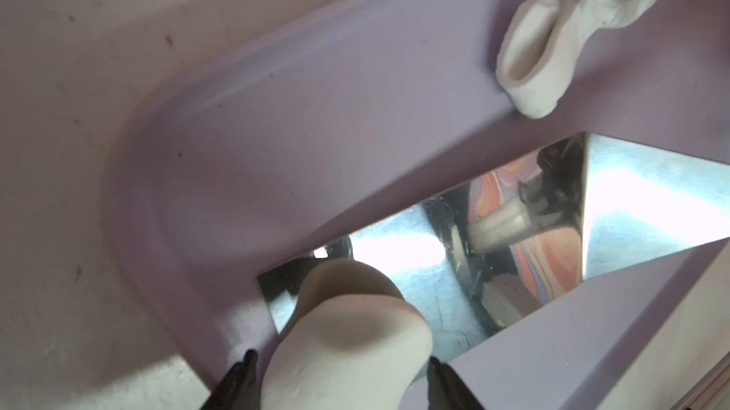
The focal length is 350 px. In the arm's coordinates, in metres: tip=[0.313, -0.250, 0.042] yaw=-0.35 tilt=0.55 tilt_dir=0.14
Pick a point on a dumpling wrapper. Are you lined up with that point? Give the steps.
Dumpling wrapper: pixel (340, 397)
Spot straight below the gripper: (338, 384)
Gap right in the picture ~ -0.003 m
Gap up in the picture ~ 0.001 m
Picture right, in the arm's axes = (cos(yaw), sin(yaw)) = (cos(-0.35), sin(-0.35)) = (0.939, -0.343)
Picture up, in the arm's axes = (-sin(yaw), cos(yaw)) = (0.343, 0.939)
Move = gap right * picture right + gap up * picture up = -0.003 * (0.939, -0.343) + 0.001 * (0.343, 0.939) = (-0.002, 0.002) m
New position = tip + move = (0.313, -0.250) + (-0.002, 0.002) = (0.311, -0.248) m
Distance to move = sqrt((-0.002)**2 + 0.002**2) = 0.003 m
Lined up (within 0.02 m)? 0.003 < 0.02, so yes
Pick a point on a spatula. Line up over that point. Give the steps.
Spatula: pixel (539, 231)
Spot straight below the gripper: (338, 384)
Gap right in the picture ~ 0.091 m
Gap up in the picture ~ 0.025 m
Picture right, in the arm's axes = (cos(yaw), sin(yaw)) = (cos(-0.35), sin(-0.35)) = (0.939, -0.343)
Picture up, in the arm's axes = (-sin(yaw), cos(yaw)) = (0.343, 0.939)
Move = gap right * picture right + gap up * picture up = 0.091 * (0.939, -0.343) + 0.025 * (0.343, 0.939) = (0.094, -0.008) m
New position = tip + move = (0.313, -0.250) + (0.094, -0.008) = (0.407, -0.258) m
Distance to move = sqrt(0.094**2 + (-0.008)**2) = 0.094 m
Lined up to begin with (within 0.02 m)? 0.094 >= 0.02, so no
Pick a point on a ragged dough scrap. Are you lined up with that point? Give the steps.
Ragged dough scrap: pixel (609, 4)
Spot straight below the gripper: (338, 384)
Gap right in the picture ~ 0.113 m
Gap up in the picture ~ 0.103 m
Picture right, in the arm's axes = (cos(yaw), sin(yaw)) = (cos(-0.35), sin(-0.35)) = (0.939, -0.343)
Picture up, in the arm's axes = (-sin(yaw), cos(yaw)) = (0.343, 0.939)
Move = gap right * picture right + gap up * picture up = 0.113 * (0.939, -0.343) + 0.103 * (0.343, 0.939) = (0.141, 0.058) m
New position = tip + move = (0.313, -0.250) + (0.141, 0.058) = (0.454, -0.192) m
Distance to move = sqrt(0.141**2 + 0.058**2) = 0.152 m
Lined up (within 0.02 m)? 0.152 >= 0.02, so no
